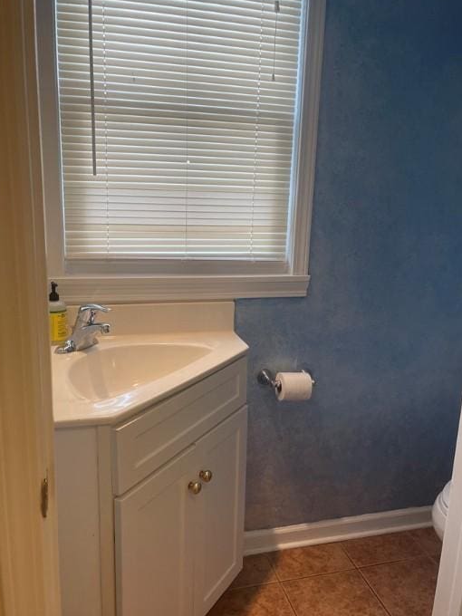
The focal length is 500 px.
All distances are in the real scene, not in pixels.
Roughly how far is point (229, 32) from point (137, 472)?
4.40ft

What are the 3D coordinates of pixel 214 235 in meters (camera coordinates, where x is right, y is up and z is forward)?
(-0.06, 0.25, 1.72)

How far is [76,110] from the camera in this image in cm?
150

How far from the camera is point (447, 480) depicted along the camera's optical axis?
215cm

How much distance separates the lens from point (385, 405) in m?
2.00

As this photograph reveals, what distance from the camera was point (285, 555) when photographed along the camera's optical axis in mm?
1952

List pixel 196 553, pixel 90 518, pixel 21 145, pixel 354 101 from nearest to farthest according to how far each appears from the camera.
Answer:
pixel 21 145
pixel 90 518
pixel 196 553
pixel 354 101

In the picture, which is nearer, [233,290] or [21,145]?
[21,145]

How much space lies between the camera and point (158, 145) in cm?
159

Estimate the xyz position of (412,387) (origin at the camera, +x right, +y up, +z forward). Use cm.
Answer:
(74, -32, 202)

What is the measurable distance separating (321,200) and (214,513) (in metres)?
1.09

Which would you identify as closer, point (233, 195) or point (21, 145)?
point (21, 145)

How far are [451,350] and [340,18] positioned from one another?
4.31ft

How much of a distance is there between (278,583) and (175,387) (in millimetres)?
1059

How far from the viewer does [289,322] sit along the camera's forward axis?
5.96ft

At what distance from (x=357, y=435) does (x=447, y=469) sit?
49 centimetres

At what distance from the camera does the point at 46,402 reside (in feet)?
2.11

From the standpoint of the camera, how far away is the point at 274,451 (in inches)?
74.7

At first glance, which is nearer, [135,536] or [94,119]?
[135,536]

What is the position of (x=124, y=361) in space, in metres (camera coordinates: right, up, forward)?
(-0.32, -0.16, 1.52)

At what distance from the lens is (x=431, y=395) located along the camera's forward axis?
2058 mm

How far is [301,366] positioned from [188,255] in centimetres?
59

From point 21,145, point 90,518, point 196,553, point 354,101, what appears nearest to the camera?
point 21,145
